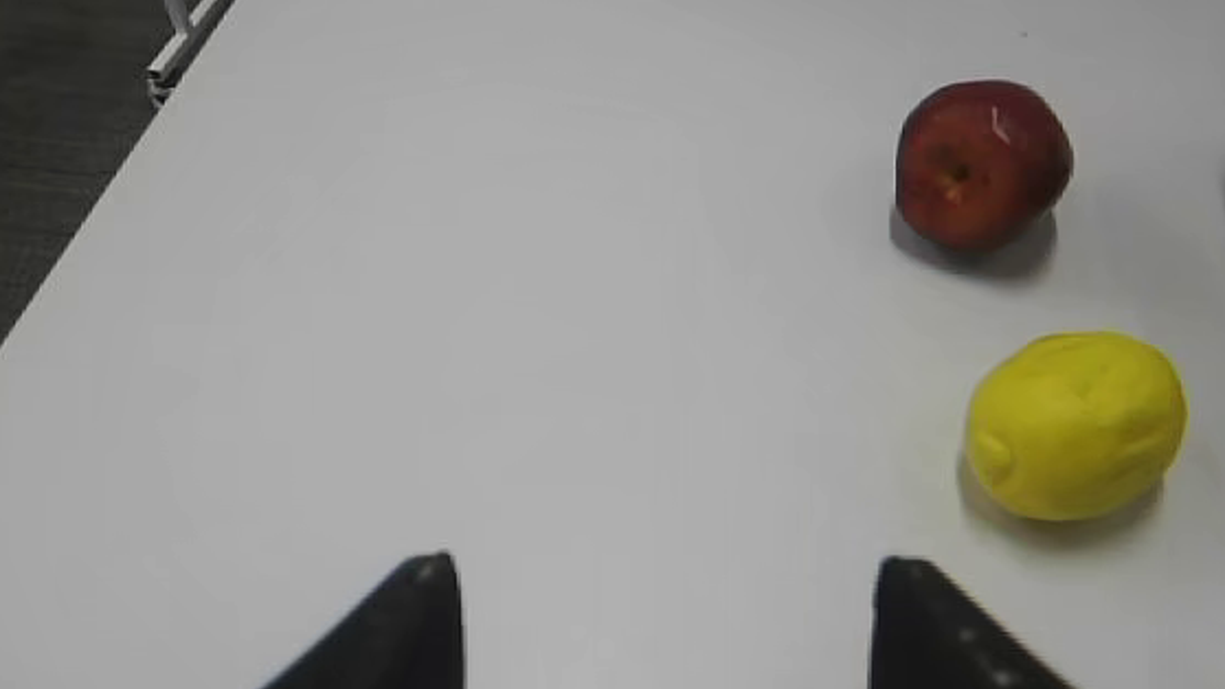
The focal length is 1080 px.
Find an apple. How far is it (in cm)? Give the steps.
Pixel: (982, 161)
Edges: (896, 168), (1072, 168)
Apparent size = 1072 - 896 = 176 px
Physical size ~ 6.6 cm
Distance = focal length * physical size / apparent size = 1080 * 6.6 / 176 = 40.5 cm
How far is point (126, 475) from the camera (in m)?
0.388
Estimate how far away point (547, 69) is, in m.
0.536
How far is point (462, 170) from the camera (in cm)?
48.7
